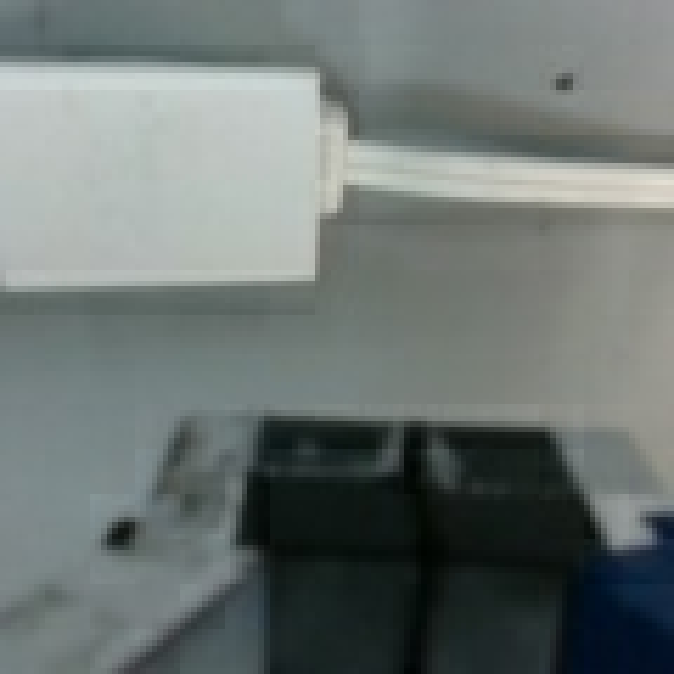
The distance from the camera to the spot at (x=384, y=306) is 6.2 inches.
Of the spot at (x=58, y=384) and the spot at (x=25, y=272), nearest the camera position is the spot at (x=25, y=272).
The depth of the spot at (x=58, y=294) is 6.0 inches.
